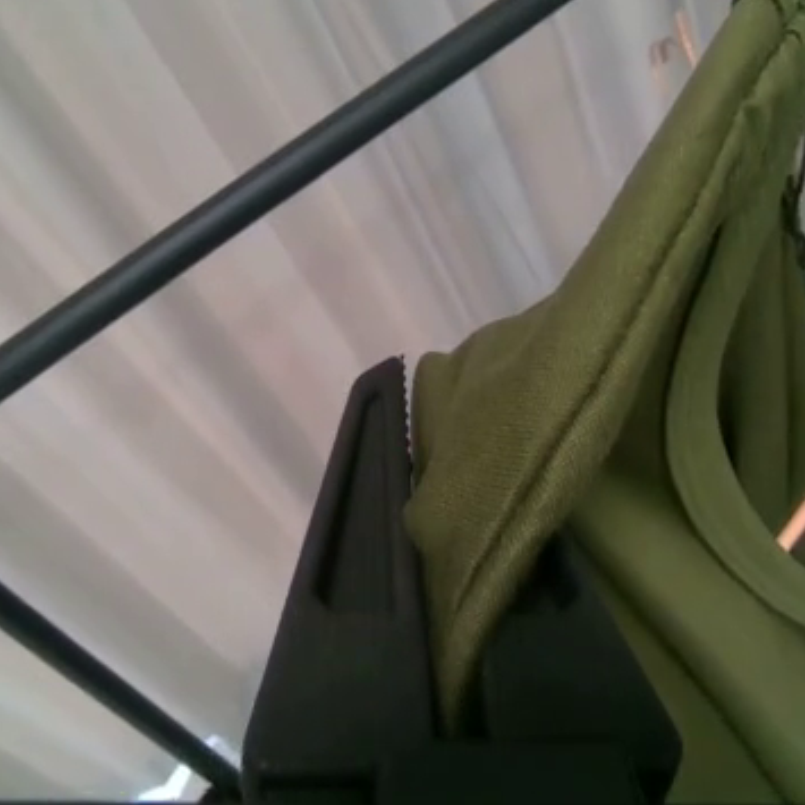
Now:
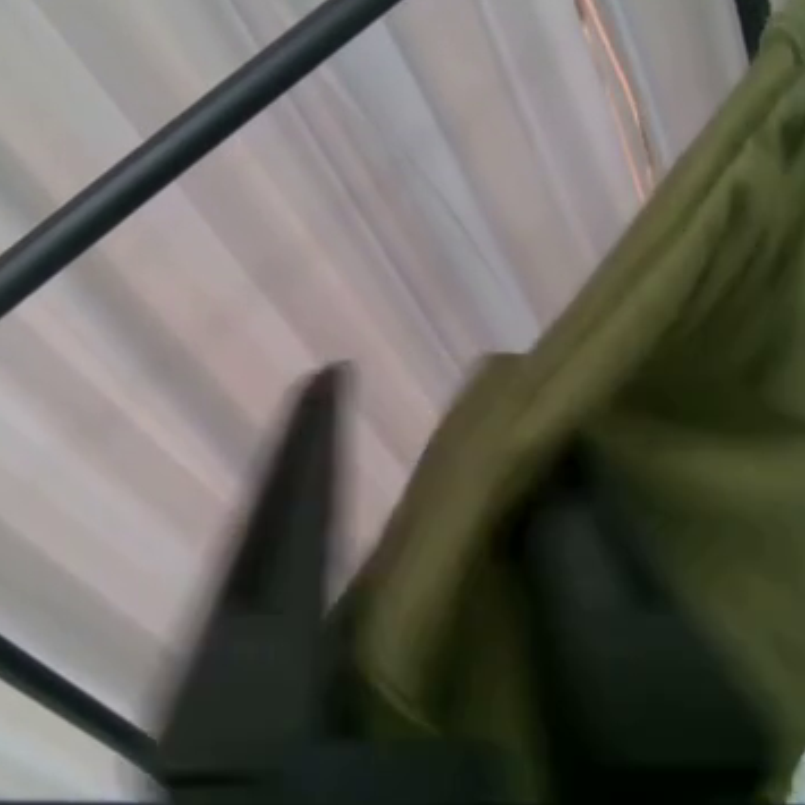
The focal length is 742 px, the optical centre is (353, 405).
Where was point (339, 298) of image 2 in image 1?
[384, 296]
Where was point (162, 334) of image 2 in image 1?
[208, 321]
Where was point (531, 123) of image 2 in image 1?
[591, 133]
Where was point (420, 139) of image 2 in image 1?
[479, 143]
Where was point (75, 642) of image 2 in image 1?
[102, 613]
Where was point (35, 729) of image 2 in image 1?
[57, 691]
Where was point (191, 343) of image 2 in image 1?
[236, 331]
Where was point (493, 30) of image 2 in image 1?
[561, 37]
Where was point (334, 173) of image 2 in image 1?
[391, 172]
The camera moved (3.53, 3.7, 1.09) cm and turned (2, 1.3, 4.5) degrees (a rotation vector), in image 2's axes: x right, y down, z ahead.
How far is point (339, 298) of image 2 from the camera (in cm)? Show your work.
In image 1: (384, 296)
Lens distortion: small
With the camera's turn undone = (384, 296) rotated by (-2, -1.3, -4.5) degrees = (359, 321)
Shift in y = 321 - 298 = 23 px
Pixels from centre = 321 - 405 = -84 px
Depth = (focal length * move down - pixels from centre * move ahead) / shift = (742 * 3.7 - (-84) * 1.09) / 23 = (2745.4 - (-91.56)) / 23 = 2836.96 / 23 = 123.3 cm
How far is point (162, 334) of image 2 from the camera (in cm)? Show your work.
In image 1: (208, 321)
Lens distortion: small
With the camera's turn undone = (208, 321) rotated by (-2, -1.3, -4.5) degrees = (186, 359)
Shift in y = 359 - 334 = 25 px
Pixels from centre = 359 - 405 = -46 px
Depth = (focal length * move down - pixels from centre * move ahead) / shift = (742 * 3.7 - (-46) * 1.09) / 25 = (2745.4 - (-50.14)) / 25 = 2795.54 / 25 = 111.8 cm
